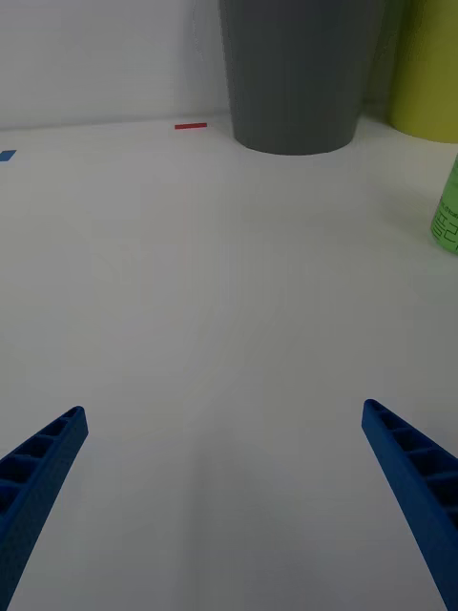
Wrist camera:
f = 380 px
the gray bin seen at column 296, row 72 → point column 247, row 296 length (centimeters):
26
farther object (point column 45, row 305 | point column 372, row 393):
point column 45, row 305
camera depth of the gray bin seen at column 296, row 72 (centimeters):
37
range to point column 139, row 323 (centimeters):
24
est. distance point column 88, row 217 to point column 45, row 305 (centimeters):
12
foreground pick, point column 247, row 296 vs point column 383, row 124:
point column 247, row 296
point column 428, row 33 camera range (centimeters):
40
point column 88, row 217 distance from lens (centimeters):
35
